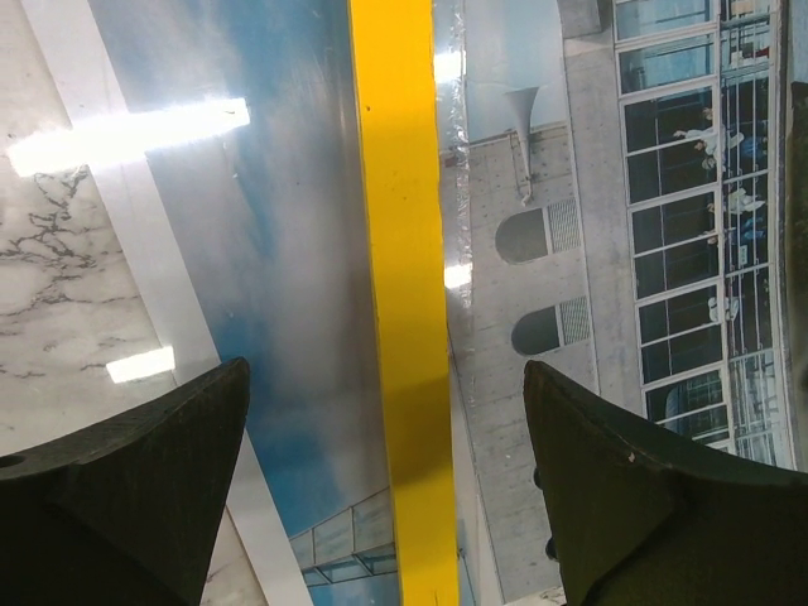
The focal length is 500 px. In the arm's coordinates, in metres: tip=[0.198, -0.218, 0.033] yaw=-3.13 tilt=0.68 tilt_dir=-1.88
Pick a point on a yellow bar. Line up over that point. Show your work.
Yellow bar: at (392, 32)
Spot straight below the gripper: (385, 371)
Gap right in the image: about 0.001 m
Gap up in the image: about 0.092 m
Image right, in the arm's axes = (cos(yaw), sin(yaw)) = (cos(-3.13), sin(-3.13)) = (-1.000, -0.012)
Image up, in the arm's axes = (-sin(yaw), cos(yaw)) = (0.012, -1.000)
Move = gap right * image right + gap up * image up = 0.001 * (-1.000, -0.012) + 0.092 * (0.012, -1.000) = (0.000, -0.092) m
New position = tip + move = (0.198, -0.218) + (0.000, -0.092) = (0.198, -0.310) m
Length of the move = sqrt(0.000^2 + (-0.092)^2) = 0.092 m
Lined up to begin with (within 0.02 m)? 0.092 >= 0.02, so no
